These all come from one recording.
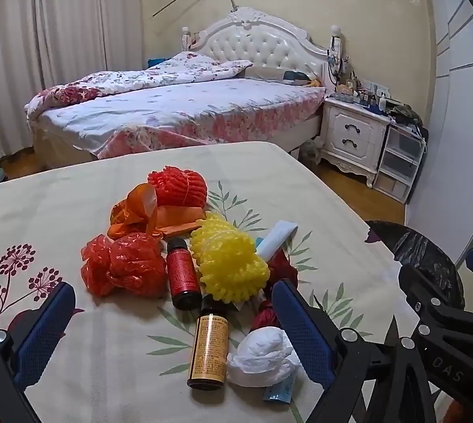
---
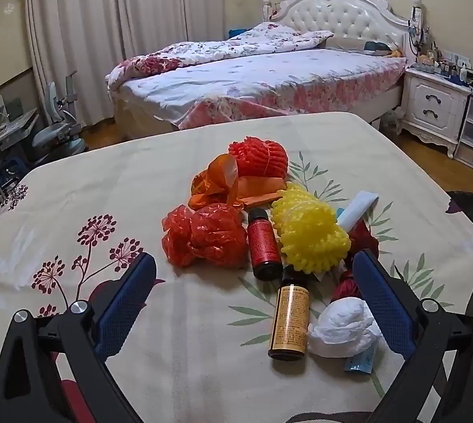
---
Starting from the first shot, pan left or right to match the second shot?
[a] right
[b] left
b
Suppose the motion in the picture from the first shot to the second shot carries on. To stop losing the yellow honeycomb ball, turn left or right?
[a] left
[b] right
b
